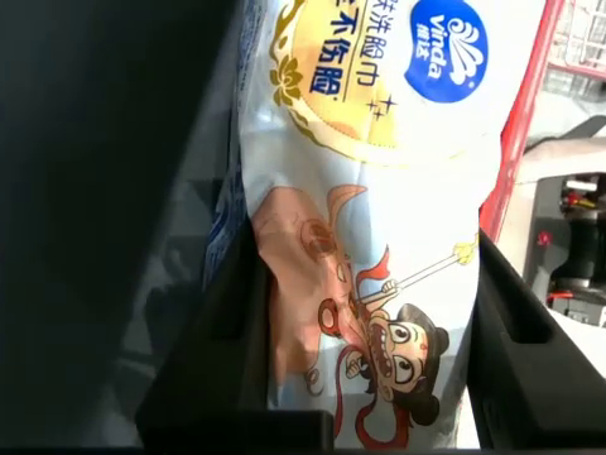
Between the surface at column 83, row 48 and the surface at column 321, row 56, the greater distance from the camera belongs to the surface at column 83, row 48.
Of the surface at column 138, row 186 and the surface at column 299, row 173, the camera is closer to the surface at column 299, row 173.
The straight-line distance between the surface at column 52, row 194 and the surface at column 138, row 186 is 0.045m.
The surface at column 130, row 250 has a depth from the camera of 0.221m.
